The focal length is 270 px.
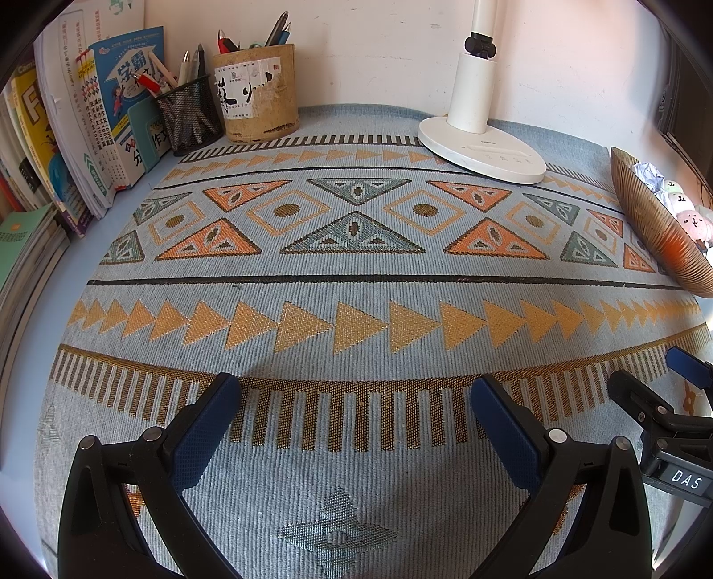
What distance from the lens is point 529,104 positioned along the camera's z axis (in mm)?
269

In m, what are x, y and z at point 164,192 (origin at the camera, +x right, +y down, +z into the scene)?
(-0.193, -0.107, 0.215)

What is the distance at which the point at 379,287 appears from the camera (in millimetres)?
143

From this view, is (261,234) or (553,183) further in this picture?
(553,183)

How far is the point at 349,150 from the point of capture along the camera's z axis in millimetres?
244

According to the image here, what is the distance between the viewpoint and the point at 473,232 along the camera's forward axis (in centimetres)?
17.2

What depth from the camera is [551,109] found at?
26.4 cm

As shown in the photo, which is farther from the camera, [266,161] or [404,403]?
[266,161]

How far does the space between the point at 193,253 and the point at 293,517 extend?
164mm

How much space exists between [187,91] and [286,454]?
1.233ft

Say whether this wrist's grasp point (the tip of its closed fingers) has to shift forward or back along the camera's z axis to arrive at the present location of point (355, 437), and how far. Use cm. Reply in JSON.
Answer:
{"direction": "back", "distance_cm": 3.2}

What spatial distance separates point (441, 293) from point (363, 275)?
43mm

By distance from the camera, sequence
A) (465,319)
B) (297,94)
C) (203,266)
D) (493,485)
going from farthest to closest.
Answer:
(297,94) > (203,266) > (465,319) > (493,485)

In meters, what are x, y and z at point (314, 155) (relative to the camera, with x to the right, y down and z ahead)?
(-0.038, -0.137, 0.237)

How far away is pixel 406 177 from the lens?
213 millimetres

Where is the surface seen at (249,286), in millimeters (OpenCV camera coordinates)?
(-57, -6, 144)

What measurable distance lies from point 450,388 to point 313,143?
26.5cm

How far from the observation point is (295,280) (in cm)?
14.6

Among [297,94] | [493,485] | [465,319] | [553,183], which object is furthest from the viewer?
[297,94]

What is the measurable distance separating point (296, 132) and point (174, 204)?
166 mm

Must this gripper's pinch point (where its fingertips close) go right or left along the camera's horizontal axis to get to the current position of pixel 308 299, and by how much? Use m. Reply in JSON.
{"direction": "left", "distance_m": 0.023}

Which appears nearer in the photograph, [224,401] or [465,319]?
[224,401]

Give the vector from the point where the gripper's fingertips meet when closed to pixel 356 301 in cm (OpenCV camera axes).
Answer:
(0.2, -3.3, 0.7)

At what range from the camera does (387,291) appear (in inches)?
5.58

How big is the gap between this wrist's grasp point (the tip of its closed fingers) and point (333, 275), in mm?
51

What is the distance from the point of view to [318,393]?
0.110m

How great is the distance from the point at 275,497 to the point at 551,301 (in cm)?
17.8
